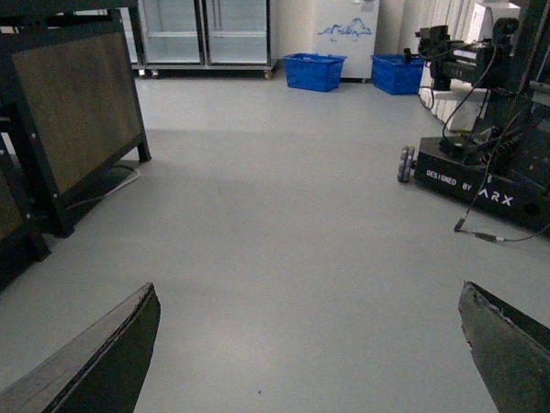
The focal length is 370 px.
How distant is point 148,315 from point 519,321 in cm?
8.7

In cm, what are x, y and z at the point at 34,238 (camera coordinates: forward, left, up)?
(106.3, 71.1, -9.5)

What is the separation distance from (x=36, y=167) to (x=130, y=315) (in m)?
1.224

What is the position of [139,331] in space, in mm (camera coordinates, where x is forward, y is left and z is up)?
(85, 32, -29)

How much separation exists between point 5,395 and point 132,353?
2.6 cm

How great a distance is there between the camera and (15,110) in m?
1.005

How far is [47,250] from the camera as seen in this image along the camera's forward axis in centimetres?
110.7

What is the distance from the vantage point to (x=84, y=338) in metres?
0.073

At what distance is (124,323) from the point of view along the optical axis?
8.1 cm

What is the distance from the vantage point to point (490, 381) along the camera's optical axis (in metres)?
0.086

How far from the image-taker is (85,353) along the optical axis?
71mm

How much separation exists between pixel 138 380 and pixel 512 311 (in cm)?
8.7

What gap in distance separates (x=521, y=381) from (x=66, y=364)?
0.307ft

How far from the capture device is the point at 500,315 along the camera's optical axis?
3.31 inches

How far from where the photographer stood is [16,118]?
101.4 cm

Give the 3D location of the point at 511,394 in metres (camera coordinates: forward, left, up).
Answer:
(0.080, -0.052, -0.042)

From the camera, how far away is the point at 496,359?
3.31 inches
